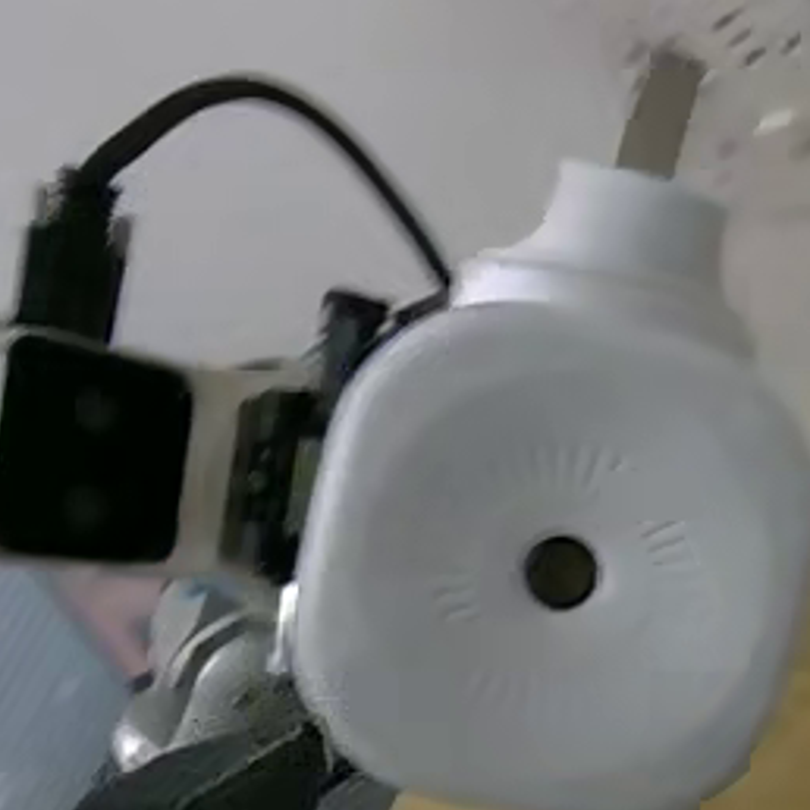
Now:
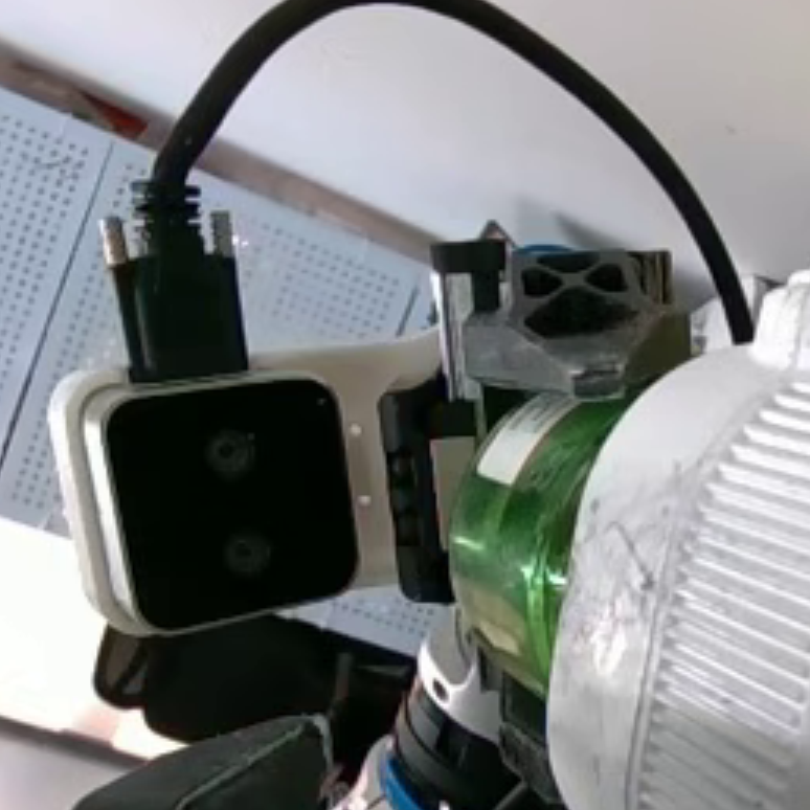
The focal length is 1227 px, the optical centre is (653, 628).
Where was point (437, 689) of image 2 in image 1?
out of view
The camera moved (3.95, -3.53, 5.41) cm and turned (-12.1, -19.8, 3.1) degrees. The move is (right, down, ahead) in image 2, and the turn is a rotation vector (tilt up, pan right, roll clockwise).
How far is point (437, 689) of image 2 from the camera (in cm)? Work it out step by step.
Match in image 1: out of view, so can't triangulate
Depth by eye ≈ 32.4 cm
